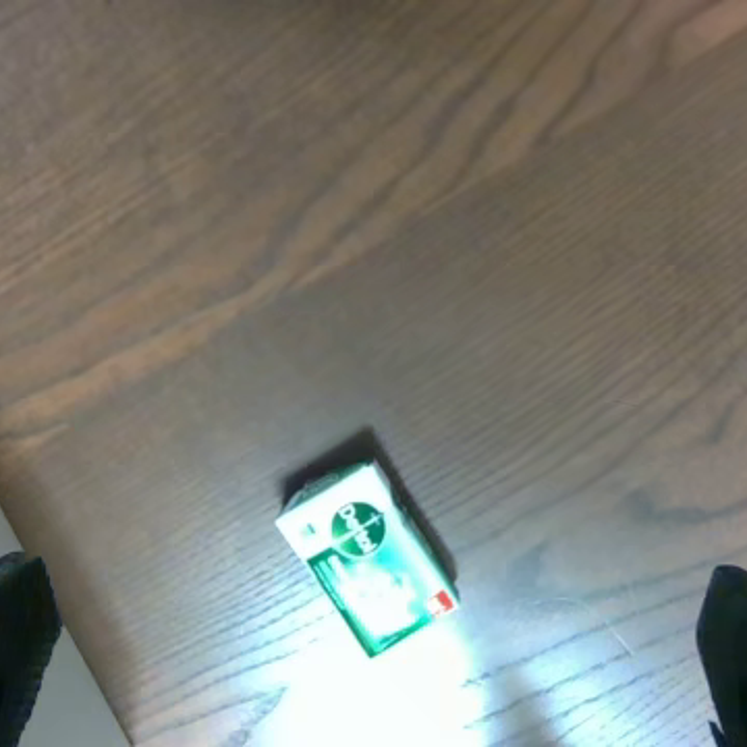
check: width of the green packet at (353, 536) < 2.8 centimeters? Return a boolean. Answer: false
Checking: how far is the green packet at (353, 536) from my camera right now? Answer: 0.328 meters
